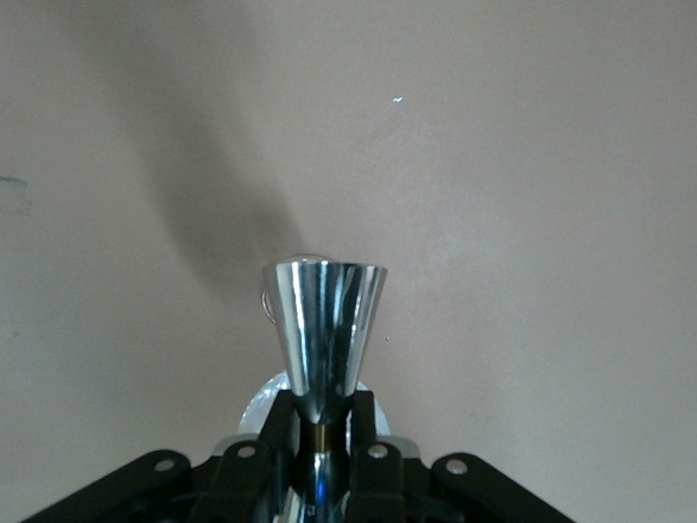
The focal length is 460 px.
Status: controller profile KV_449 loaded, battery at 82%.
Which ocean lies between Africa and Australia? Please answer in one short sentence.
The Indian Ocean lies between Africa and Australia.
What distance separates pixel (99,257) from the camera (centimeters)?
31.7 cm.
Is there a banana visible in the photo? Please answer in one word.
No
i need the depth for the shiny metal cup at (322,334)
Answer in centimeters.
13.8 cm.
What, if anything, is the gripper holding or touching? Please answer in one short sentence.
The gripper is holding a shiny metal jigger.
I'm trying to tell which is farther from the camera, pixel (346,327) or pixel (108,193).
Pixel (108,193).
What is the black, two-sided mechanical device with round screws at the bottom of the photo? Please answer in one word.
Gripper
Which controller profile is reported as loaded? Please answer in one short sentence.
The loaded controller profile is KV_449.
